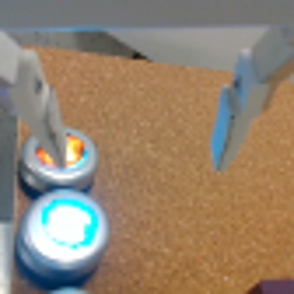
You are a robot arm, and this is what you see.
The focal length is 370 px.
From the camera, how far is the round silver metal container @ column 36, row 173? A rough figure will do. 0.31 m
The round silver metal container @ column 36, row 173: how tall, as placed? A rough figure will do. 0.04 m
